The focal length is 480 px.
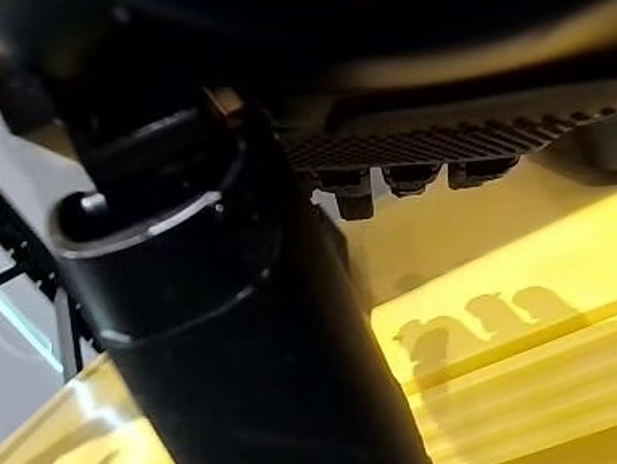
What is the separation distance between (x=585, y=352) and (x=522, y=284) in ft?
0.195

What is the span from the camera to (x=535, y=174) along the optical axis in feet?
1.147

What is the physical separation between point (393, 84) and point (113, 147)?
0.033m

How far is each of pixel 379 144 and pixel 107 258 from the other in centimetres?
4.1

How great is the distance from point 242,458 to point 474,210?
0.327m

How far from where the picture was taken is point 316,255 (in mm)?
65

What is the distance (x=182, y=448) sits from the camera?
6.6 cm

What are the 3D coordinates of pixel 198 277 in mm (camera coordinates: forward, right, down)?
(58, -13, 5)

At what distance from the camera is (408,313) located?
0.927 feet

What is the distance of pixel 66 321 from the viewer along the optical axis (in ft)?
2.307

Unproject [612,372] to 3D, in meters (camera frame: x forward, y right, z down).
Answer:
(0.183, 0.125, 0.057)

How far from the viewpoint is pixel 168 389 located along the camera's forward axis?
0.063 meters

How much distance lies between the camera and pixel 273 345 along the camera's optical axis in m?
0.062

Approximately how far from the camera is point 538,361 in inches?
7.51

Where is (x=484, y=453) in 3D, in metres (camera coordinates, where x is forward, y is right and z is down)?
(0.207, 0.080, 0.101)

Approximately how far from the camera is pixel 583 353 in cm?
18.5

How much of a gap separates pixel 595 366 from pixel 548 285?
5.0cm
